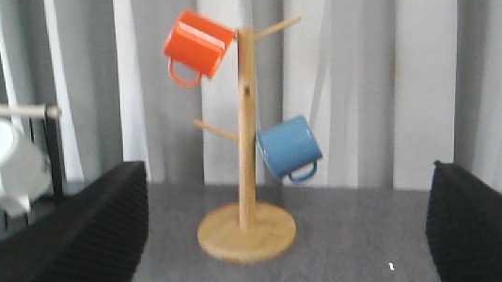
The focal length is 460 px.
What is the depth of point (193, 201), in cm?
71.6
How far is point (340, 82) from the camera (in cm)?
72.4
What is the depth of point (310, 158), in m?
0.614
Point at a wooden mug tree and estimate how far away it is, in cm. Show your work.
Position in the image: (248, 230)
Endpoints: (243, 261), (247, 28)
Apparent span = √((247 - 243)² + (261 - 28)²) = 233 px
Actual span ≈ 29.2 cm
Distance = focal length × actual span / apparent span = 460 × 29.2 / 233 = 57.6 cm
